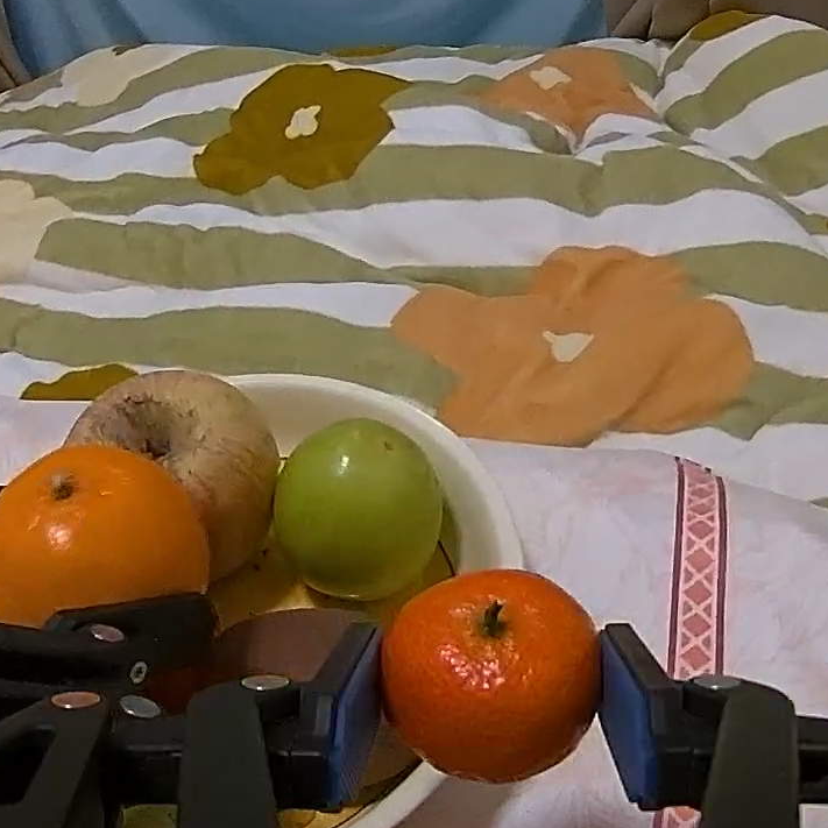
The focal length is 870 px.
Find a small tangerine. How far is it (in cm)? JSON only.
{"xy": [490, 686], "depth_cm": 12.1}
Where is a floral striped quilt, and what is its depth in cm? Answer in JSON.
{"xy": [355, 247], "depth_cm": 78.6}
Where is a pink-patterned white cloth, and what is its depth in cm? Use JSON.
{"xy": [705, 561], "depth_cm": 28.0}
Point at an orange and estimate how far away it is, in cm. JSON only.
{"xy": [92, 530], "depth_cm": 18.4}
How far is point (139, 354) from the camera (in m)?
0.709
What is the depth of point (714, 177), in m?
0.762
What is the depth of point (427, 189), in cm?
79.4
